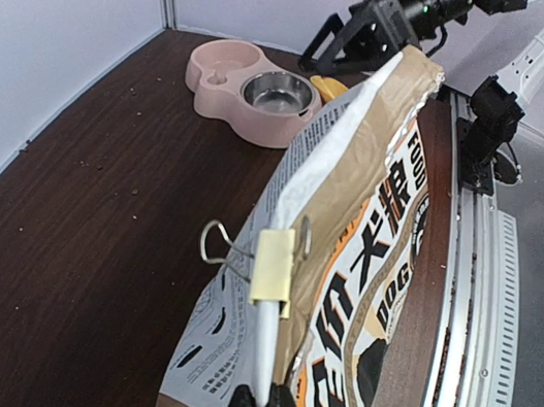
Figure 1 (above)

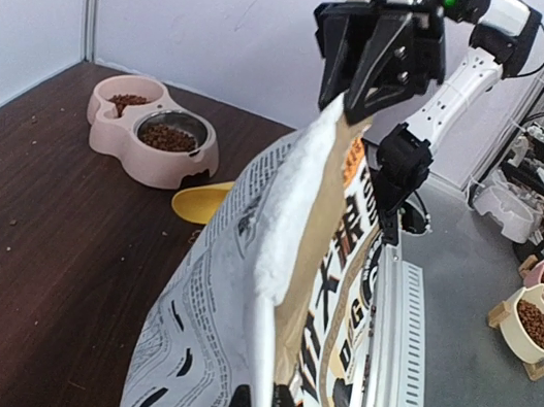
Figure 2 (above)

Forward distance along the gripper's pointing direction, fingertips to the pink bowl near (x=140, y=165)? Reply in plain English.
In the gripper's forward direction, the gap from the tips to the pink bowl near (x=140, y=165) measures 15.8 inches.
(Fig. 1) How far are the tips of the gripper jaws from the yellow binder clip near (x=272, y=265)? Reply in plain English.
The yellow binder clip near (x=272, y=265) lies roughly 1.6 inches from the fingertips.
